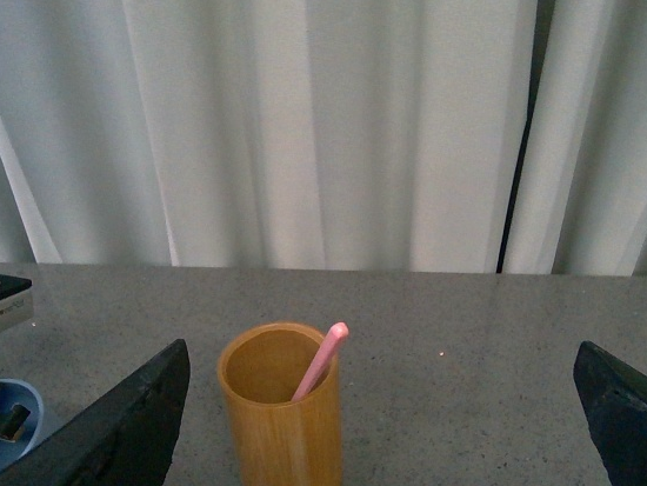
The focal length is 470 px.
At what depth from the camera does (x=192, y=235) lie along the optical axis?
649mm

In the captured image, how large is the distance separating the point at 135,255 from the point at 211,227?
0.149 metres

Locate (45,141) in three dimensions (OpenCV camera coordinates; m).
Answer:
(-0.347, -0.126, 0.590)

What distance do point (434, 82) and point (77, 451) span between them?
52.0 centimetres

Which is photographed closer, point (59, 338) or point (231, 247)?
point (59, 338)

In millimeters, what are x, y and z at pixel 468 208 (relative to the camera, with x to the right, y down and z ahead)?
(185, -43, 594)

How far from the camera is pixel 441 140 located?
0.550 m

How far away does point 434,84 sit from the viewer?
51.7 centimetres

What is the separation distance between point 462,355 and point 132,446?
0.464 meters

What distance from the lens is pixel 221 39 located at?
0.532 meters

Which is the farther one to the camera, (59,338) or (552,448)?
(59,338)

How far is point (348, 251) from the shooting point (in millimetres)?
653

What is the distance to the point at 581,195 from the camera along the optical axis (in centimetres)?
61.4

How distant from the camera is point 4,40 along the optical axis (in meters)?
0.529

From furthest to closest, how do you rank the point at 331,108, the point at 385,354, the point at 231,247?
the point at 231,247 → the point at 331,108 → the point at 385,354

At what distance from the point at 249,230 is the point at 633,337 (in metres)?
0.496

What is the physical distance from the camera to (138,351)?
520 mm

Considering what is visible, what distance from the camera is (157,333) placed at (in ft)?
1.798

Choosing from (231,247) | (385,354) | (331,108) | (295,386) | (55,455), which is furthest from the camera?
(231,247)

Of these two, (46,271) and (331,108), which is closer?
(331,108)

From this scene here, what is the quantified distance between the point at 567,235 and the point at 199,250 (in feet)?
1.696

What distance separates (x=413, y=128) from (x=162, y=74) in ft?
0.965

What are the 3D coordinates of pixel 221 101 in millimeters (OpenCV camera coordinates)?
(-122, -169, 565)
